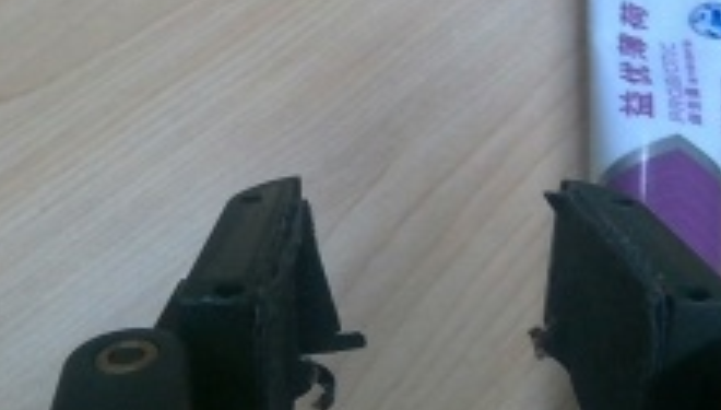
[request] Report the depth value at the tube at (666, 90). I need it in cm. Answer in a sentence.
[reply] In camera coordinates, the tube at (666, 90) has a depth of 17.9 centimetres.
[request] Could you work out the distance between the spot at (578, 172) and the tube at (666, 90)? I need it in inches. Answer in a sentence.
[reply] In the real scene, the spot at (578, 172) and the tube at (666, 90) are separated by 1.2 inches, point to point.
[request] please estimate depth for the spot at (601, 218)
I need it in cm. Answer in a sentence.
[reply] The camera sees the spot at (601, 218) at a depth of 9.0 centimetres.
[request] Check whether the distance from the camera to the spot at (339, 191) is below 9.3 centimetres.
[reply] Nope.
